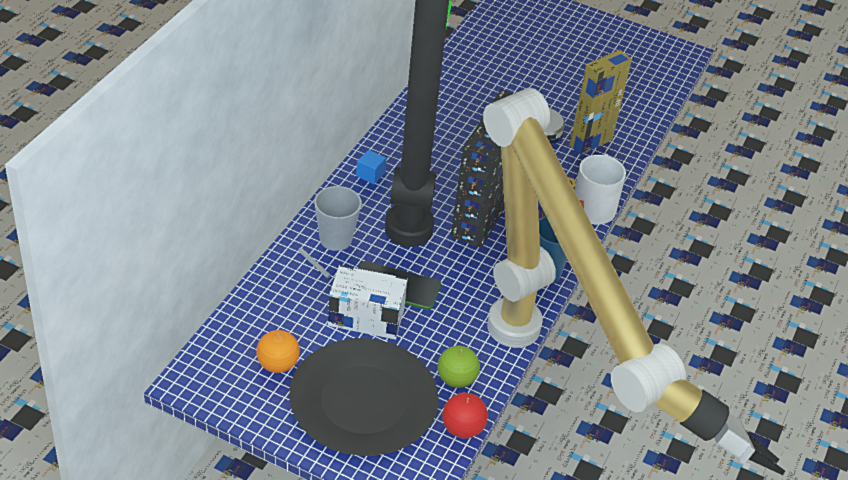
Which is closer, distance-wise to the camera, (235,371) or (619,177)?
(235,371)

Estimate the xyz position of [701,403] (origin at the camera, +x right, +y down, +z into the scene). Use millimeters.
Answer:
(373, 220, 1811)

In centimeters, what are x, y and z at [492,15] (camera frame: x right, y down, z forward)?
(14.8, -48.7, 292.4)

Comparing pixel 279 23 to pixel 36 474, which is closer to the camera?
pixel 279 23

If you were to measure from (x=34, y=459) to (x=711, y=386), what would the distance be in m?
1.571

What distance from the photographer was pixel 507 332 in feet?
7.324

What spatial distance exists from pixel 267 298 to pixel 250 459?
797 millimetres

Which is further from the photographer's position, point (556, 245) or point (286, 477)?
point (286, 477)

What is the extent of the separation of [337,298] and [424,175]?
26.8 centimetres

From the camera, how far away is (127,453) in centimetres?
259.7

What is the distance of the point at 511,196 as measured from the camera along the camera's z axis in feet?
6.849

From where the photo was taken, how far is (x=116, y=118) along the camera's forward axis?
6.828 ft

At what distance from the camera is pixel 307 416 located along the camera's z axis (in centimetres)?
210.1

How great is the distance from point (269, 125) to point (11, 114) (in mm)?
1378

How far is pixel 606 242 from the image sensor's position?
3558mm

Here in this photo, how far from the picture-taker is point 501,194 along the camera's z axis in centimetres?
241.2

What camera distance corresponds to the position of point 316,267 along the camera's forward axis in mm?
2340

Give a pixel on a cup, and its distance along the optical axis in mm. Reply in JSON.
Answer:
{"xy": [337, 216], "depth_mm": 2400}
